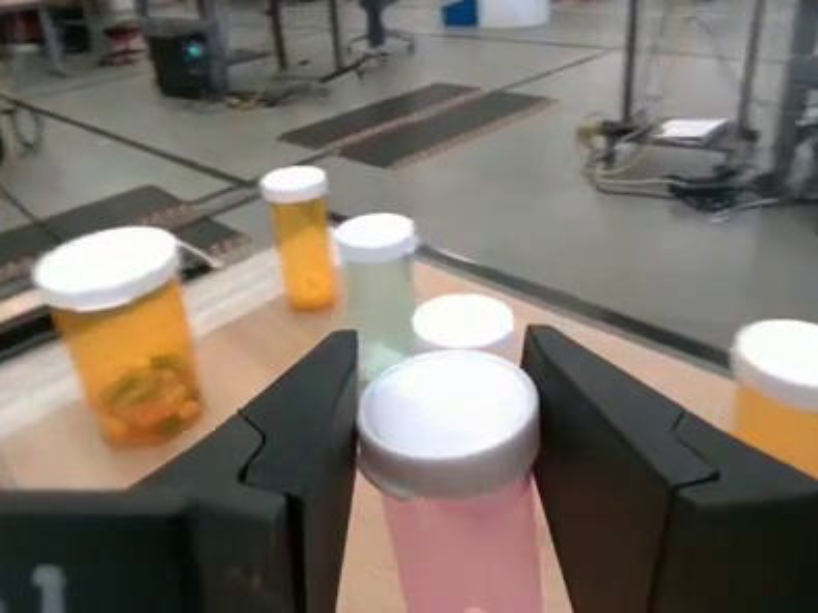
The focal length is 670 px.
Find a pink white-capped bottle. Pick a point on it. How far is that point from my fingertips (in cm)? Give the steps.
Where the fingertips would meet: pixel (438, 355), depth ≈ 10.9 cm
Pink white-capped bottle: pixel (452, 487), depth ≈ 8.9 cm
Ahead = object depth - fingertip depth = 8.9 - 10.9 = -2.0 cm
Right of the fingertips ≈ 0.0 cm
Down from the fingertips ≈ 1.4 cm
Straight-line distance = √(ahead² + right² + down²) = √((-2.0)² + 0.0² + 1.4²) = 2.4 cm
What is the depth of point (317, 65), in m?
4.962
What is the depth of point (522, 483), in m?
0.093
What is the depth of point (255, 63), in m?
5.089
